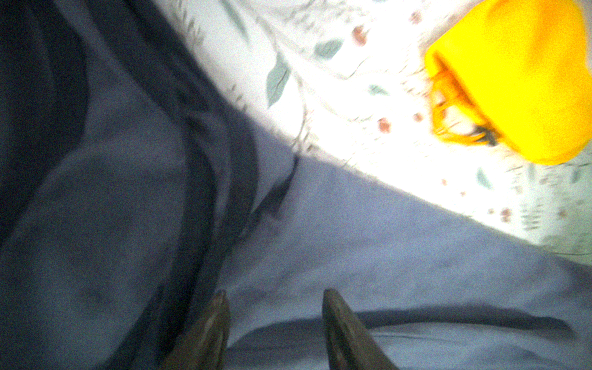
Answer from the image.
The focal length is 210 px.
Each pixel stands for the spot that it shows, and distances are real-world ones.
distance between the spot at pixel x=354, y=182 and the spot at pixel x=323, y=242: 49 mm
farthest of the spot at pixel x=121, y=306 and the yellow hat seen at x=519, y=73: The yellow hat seen at x=519, y=73
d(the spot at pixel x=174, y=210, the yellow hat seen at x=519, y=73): 320 mm
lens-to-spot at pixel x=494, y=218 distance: 197 mm
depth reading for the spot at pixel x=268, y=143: 139 mm
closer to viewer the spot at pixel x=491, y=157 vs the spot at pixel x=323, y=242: The spot at pixel x=323, y=242
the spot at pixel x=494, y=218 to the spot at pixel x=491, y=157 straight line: 56 mm
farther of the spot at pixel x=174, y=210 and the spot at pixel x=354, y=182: The spot at pixel x=354, y=182
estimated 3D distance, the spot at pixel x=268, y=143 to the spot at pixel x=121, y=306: 118 mm
